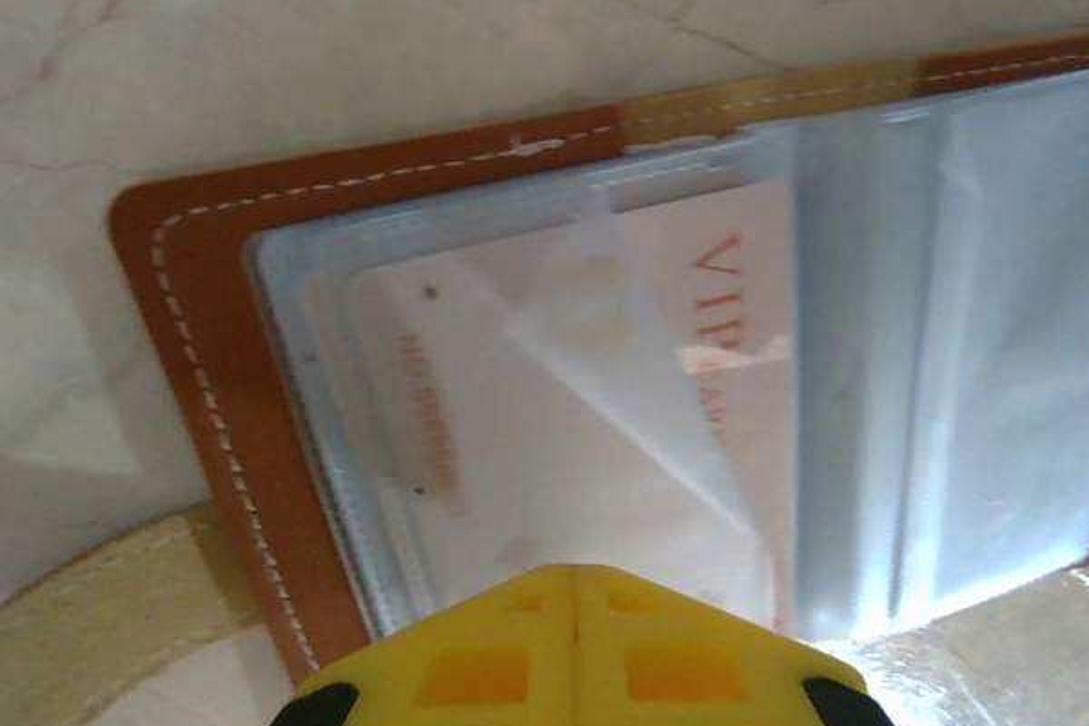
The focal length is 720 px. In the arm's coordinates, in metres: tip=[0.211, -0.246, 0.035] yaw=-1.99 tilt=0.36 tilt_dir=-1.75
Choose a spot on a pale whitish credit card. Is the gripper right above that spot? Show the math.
Pale whitish credit card: pixel (545, 441)
Going straight down, the gripper lands at: (556, 565)
Error right in the picture ~ -0.001 m
Error up in the picture ~ 0.020 m
Picture right, in the arm's axes = (cos(yaw), sin(yaw)) = (cos(-1.99), sin(-1.99)) = (-0.407, -0.913)
Picture up, in the arm's axes = (-sin(yaw), cos(yaw)) = (0.913, -0.407)
Move = error right * picture right + error up * picture up = -0.001 * (-0.407, -0.913) + 0.020 * (0.913, -0.407) = (0.019, -0.007) m
Target = tip + move = (0.211, -0.246) + (0.019, -0.007) = (0.230, -0.253) m
Length of the move = sqrt(0.019**2 + (-0.007)**2) = 0.02025 m
Lined up (within 0.02 m)? 0.02025 >= 0.02, so no
